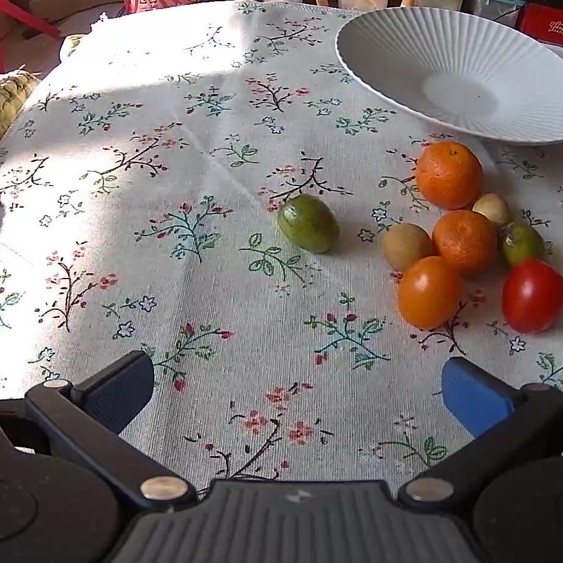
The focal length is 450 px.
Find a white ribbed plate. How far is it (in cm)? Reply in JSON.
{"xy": [470, 73], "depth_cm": 35.7}
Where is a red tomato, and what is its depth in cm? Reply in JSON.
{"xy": [534, 289], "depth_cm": 19.8}
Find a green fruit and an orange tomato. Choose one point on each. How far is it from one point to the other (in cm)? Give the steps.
Green fruit: at (306, 221), depth ≈ 23.3 cm
Orange tomato: at (431, 287), depth ≈ 20.2 cm
Gap in the image plane ≈ 6.6 cm
Depth gap = 23.3 - 20.2 = 3.1 cm
Straight-line distance = sqrt(gap in the image plane^2 + depth gap^2) = sqrt(6.6^2 + 3.1^2) = 7.3 cm
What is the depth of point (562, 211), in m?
0.265
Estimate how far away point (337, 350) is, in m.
0.212
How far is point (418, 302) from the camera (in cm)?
20.5
